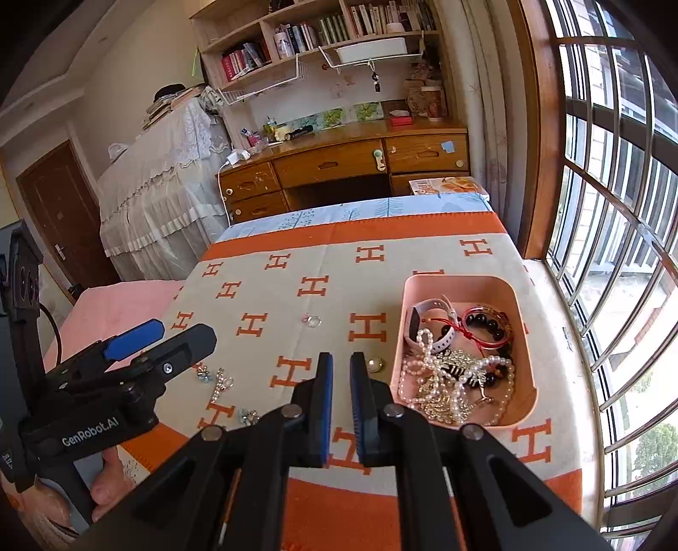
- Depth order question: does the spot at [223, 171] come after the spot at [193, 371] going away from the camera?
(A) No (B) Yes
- B
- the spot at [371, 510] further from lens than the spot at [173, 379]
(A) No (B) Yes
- A
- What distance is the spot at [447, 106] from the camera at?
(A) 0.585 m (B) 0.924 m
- B
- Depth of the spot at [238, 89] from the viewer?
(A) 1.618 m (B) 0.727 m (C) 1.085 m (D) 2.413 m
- C
